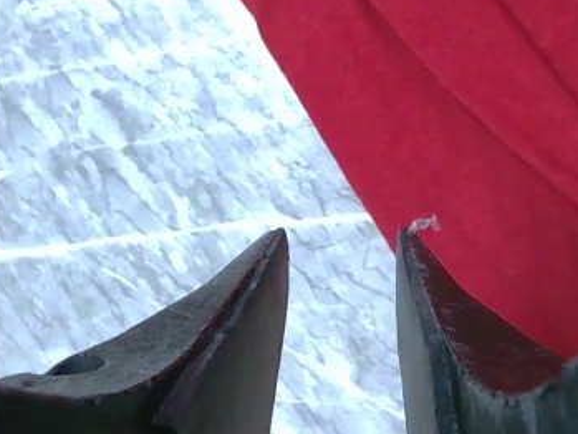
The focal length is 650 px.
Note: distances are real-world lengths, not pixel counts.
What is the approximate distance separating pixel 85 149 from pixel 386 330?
151 millimetres

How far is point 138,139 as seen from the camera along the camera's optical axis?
0.281 metres

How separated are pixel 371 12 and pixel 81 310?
0.619 feet

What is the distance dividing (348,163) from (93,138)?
11.9 centimetres

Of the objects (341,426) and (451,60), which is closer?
(451,60)

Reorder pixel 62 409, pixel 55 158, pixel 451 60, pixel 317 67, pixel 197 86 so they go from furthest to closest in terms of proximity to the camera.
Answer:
1. pixel 55 158
2. pixel 197 86
3. pixel 317 67
4. pixel 451 60
5. pixel 62 409

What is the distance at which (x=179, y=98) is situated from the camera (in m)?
0.269

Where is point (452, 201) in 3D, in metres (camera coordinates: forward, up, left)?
(0.230, 0.006, -0.059)

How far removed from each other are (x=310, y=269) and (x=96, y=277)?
0.104m

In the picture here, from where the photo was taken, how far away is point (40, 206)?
1.014 feet

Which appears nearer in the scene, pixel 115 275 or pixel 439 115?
pixel 439 115

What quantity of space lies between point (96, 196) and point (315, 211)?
0.336 ft

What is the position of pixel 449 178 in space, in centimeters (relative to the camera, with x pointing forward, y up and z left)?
(22.8, 1.4, -5.7)

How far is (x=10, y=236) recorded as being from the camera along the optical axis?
1.050 ft

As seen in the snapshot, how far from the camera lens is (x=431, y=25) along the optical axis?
0.715 ft

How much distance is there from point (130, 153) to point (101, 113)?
0.070ft

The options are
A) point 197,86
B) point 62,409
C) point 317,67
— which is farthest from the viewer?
point 197,86

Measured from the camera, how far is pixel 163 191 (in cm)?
28.1

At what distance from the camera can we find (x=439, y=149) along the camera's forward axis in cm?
22.7

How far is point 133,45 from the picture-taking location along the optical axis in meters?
0.272

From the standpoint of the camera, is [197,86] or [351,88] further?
[197,86]

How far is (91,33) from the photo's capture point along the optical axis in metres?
0.279

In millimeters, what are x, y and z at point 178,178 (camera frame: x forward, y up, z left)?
(277, 17, 45)
